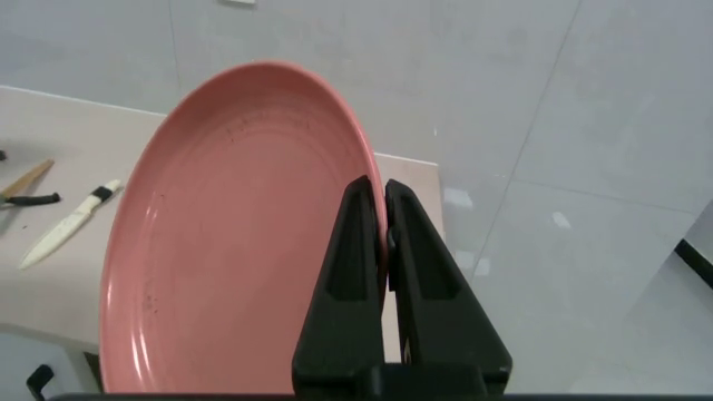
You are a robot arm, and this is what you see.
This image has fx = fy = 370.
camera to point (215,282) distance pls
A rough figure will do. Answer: 7 inches
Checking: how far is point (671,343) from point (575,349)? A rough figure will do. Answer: 26 inches
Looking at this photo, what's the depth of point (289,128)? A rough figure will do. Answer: 6 inches
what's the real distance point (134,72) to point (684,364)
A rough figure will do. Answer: 79 inches
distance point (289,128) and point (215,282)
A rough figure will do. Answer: 3 inches
